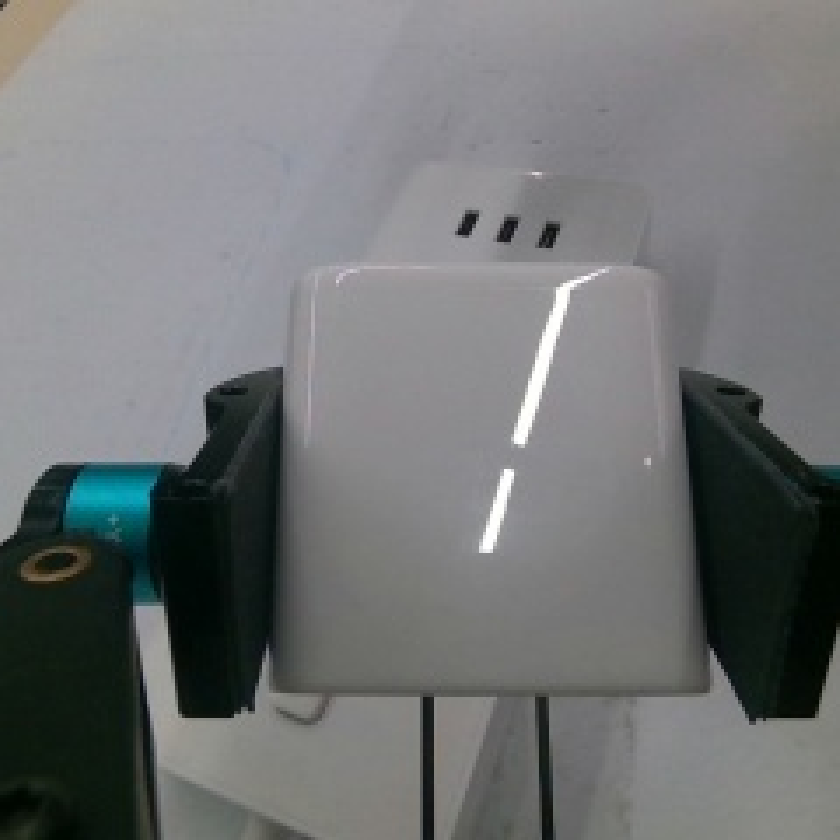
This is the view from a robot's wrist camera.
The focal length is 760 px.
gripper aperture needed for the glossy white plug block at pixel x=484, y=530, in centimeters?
~4.7 centimeters
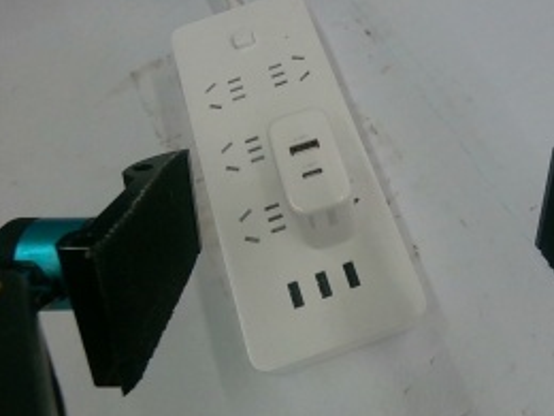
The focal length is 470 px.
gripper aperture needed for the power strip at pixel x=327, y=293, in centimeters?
~8.5 centimeters
